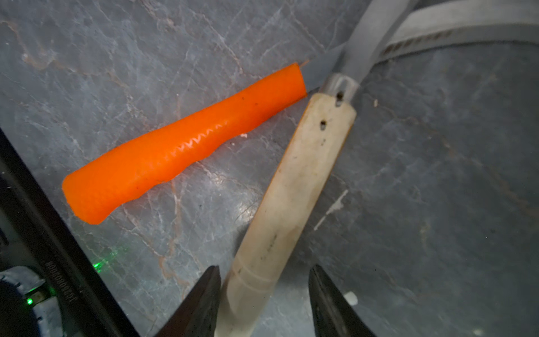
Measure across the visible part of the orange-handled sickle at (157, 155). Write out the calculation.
Actual size ≈ 14.3 cm
Endpoints: (70, 206), (301, 72)
Size in pixels = sqrt((301 - 70)^2 + (206 - 72)^2) = 267 px
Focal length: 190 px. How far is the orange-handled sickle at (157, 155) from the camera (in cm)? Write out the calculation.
Depth = focal length * actual size / size in pixels = 190 * 14.3 / 267 = 10.2 cm
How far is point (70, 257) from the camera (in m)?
0.145
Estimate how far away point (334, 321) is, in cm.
6.4
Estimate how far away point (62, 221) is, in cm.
14.7
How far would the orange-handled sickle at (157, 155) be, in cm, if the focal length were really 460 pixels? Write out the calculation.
Depth = focal length * actual size / size in pixels = 460 * 14.3 / 267 = 24.6 cm
